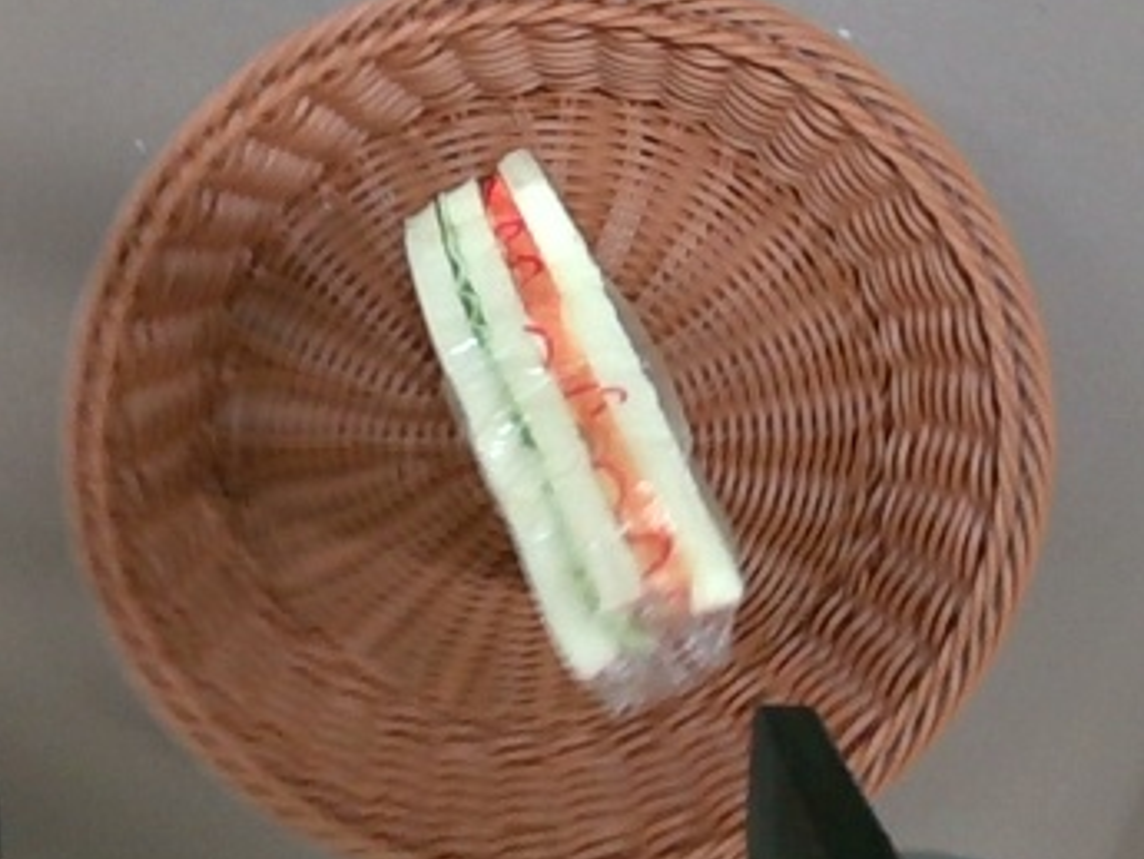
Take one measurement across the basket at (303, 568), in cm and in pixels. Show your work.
Physical size ≈ 29.0 cm
Edges: (129, 666), (981, 192)
Size in pixels = sqrt((981 - 129)^2 + (666 - 192)^2) = 975 px
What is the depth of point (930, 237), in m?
0.372
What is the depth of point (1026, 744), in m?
0.453
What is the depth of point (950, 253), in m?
0.368
